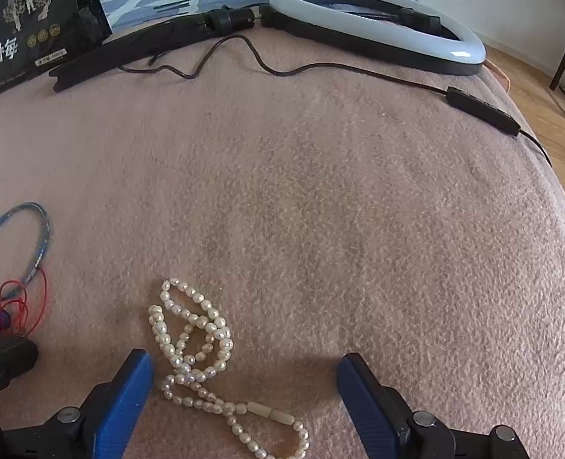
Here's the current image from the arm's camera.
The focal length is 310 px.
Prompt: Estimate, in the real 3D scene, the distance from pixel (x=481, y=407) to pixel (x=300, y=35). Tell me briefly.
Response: In the real scene, pixel (x=481, y=407) and pixel (x=300, y=35) are separated by 31.4 cm, point to point.

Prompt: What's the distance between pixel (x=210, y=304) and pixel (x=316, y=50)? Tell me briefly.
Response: The 3D distance between pixel (x=210, y=304) and pixel (x=316, y=50) comes to 23.6 cm.

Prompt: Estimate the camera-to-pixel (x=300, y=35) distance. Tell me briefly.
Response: Seen from the camera, pixel (x=300, y=35) lies at a depth of 26.0 cm.

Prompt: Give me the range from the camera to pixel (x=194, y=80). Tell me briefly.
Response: The z-distance from the camera to pixel (x=194, y=80) is 22.0 cm.

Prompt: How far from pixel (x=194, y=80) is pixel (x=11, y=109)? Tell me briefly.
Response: The vector from pixel (x=11, y=109) to pixel (x=194, y=80) has a length of 23.7 cm.

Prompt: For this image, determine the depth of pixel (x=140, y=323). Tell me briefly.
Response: Pixel (x=140, y=323) has a depth from the camera of 12.0 cm.

